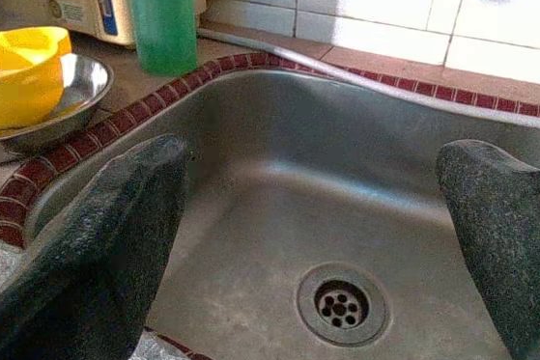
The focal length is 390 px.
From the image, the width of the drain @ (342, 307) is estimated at 8.2 cm.
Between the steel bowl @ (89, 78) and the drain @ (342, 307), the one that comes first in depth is the steel bowl.
